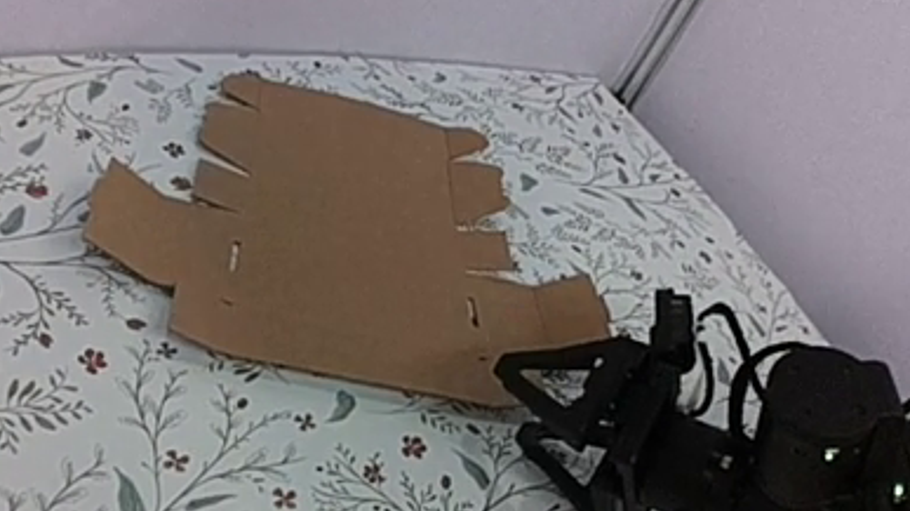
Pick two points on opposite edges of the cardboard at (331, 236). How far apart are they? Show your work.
True size ≈ 37.2 cm
Edge pixels: (100, 180), (601, 302)
Apparent size = sqrt((601 - 100)^2 + (302 - 180)^2) = 516 px
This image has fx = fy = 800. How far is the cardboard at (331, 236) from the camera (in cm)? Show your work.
Distance = focal length * true size / apparent size = 800 * 37.2 / 516 = 57.7 cm
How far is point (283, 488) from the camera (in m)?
0.434
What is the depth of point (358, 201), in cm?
61.9
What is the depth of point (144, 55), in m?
0.650
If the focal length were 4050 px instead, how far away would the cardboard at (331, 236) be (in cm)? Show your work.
Distance = focal length * true size / apparent size = 4050 * 37.2 / 516 = 292.0 cm
